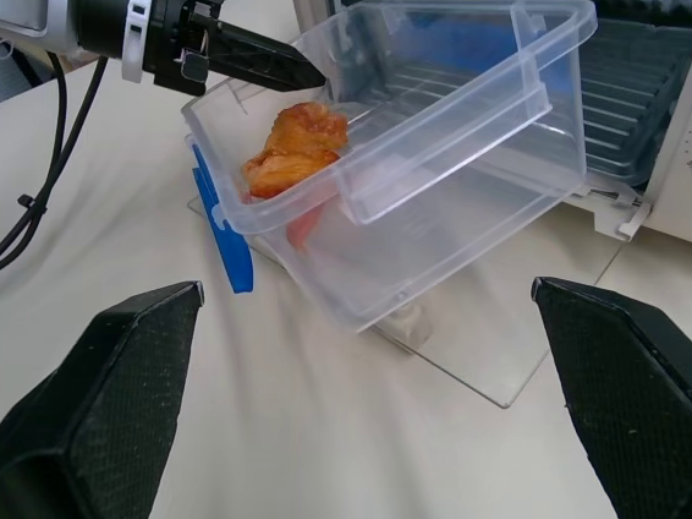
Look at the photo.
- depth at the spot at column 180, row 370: 3.5 in
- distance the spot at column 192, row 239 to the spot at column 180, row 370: 10.7 in
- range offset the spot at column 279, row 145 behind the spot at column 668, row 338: 8.3 in
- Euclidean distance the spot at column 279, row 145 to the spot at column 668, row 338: 9.5 in
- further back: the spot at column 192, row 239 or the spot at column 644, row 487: the spot at column 192, row 239
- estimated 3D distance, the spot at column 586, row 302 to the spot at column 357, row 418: 6.8 in
